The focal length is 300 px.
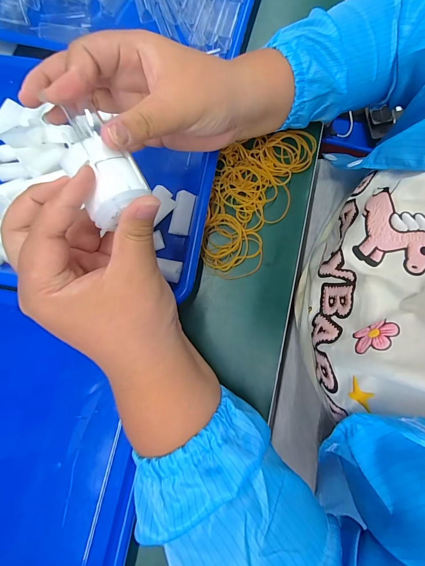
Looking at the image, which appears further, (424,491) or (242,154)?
(242,154)

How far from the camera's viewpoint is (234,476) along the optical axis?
0.22m

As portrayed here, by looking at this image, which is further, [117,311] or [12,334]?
[12,334]

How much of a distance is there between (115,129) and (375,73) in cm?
26.1

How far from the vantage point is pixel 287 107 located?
248 millimetres

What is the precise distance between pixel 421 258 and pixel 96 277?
235 millimetres

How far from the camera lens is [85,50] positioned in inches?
7.19

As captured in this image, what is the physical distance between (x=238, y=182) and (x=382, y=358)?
0.689 feet

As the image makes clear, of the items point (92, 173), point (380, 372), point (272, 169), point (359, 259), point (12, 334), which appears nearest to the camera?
point (92, 173)

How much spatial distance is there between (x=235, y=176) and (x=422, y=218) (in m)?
0.18

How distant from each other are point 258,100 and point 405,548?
1.035 ft

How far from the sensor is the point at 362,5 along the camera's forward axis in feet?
0.81

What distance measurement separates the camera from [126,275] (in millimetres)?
195

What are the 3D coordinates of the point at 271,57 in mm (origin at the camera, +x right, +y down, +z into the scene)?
(52, -202, 230)

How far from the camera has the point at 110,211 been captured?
187 mm

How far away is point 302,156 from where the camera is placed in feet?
1.04

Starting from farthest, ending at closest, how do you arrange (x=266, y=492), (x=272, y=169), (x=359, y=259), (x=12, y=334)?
(x=12, y=334)
(x=272, y=169)
(x=359, y=259)
(x=266, y=492)

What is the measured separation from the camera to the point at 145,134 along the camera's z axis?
192 mm

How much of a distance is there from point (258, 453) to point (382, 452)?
0.09m

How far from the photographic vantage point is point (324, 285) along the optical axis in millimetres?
313

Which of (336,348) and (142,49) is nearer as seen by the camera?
(142,49)

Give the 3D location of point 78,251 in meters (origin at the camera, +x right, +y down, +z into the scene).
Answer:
(-0.093, -0.028, 0.225)

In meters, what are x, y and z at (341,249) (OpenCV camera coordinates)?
(0.119, -0.035, 0.265)
